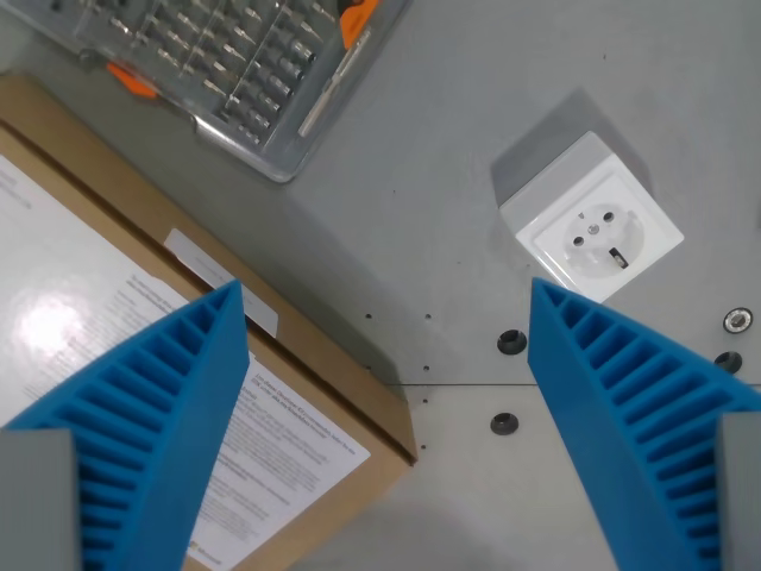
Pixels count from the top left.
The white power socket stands 49 mm high.
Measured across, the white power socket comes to 60 mm.
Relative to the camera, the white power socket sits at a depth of 362 mm.
